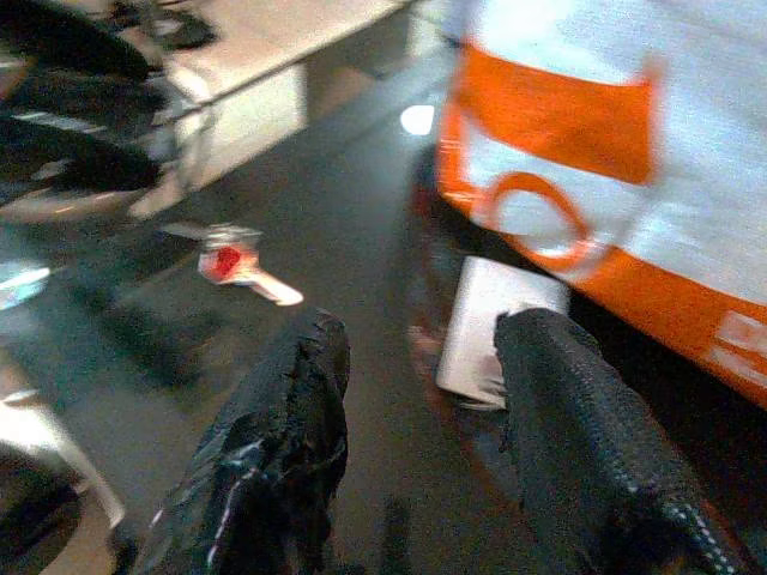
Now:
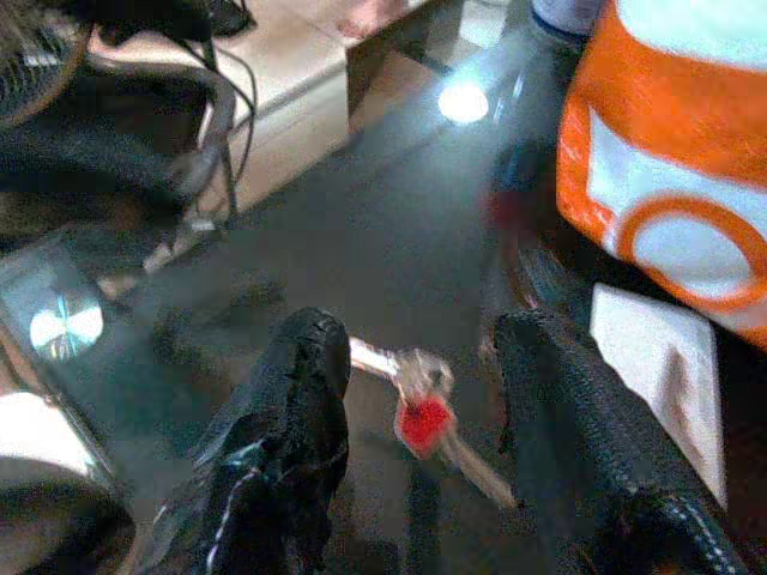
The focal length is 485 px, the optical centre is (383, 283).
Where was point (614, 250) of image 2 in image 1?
[479, 222]
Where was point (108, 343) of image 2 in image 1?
[51, 300]
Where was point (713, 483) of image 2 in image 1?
hidden
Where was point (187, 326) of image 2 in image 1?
[121, 285]
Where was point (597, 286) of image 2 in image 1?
[469, 258]
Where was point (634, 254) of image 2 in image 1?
[494, 225]
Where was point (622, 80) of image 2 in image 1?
[476, 85]
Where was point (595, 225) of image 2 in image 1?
[464, 202]
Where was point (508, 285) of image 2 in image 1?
[397, 253]
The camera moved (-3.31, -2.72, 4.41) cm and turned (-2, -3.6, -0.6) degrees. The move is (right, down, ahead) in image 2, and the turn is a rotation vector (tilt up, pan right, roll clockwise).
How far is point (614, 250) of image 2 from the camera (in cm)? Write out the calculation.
Match in image 1: (479, 222)
Lens distortion: small
With the camera's turn undone = (479, 222) rotated by (2, 3.6, 0.6) degrees = (512, 205)
Disparity in x = 512 − 614 = -102 px
Pixels from centre = 512 − 383 = 129 px
Depth = (focal length × move right − pixels from centre × move ahead) / disparity = (485 × (-3.31) − 129 × 4.41) / (-102) = (-1605.35 − 568.89) / (-102) = -2174.24 / (-102) = 21.3 cm
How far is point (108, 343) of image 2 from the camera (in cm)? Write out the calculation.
Match in image 1: (51, 300)
Lens distortion: small
With the camera's turn undone = (51, 300) rotated by (2, 3.6, 0.6) degrees = (94, 280)
Disparity in y = 280 − 343 = -63 px
Pixels from centre = 280 − 283 = -3 px
Depth = (focal length × move down − pixels from centre × move ahead) / disparity = (485 × (-2.72) − (-3) × 4.41) / (-63) = (-1319.2 − (-13.23)) / (-63) = -1305.97 / (-63) = 20.7 cm
